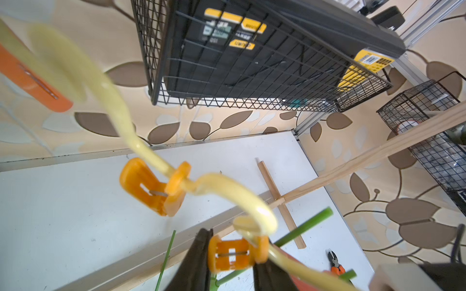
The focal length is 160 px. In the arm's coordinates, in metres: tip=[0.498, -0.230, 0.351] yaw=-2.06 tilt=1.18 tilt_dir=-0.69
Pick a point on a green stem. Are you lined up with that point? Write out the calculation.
Green stem: at (167, 254)
Going straight down, the gripper lands at: (232, 236)
Offset right in the image ~ 0.005 m, ignoring height (the point only appears left of the landing spot because of the viewpoint)
Offset up in the image ~ 0.024 m, ignoring height (the point only appears below the landing spot because of the viewpoint)
Image right, in the arm's axes = (cos(yaw), sin(yaw)) = (cos(-2.06), sin(-2.06)) = (-0.470, -0.883)
Image up, in the arm's axes = (-sin(yaw), cos(yaw)) = (0.883, -0.470)
Move = offset right * image right + offset up * image up = 0.005 * (-0.470, -0.883) + 0.024 * (0.883, -0.470) = (0.019, -0.016) m
Target = tip + move = (0.498, -0.230) + (0.019, -0.016) = (0.517, -0.246) m
Length of the move = sqrt(0.019**2 + (-0.016)**2) = 0.025 m
Lined up (within 0.02 m)? 0.025 >= 0.02, so no
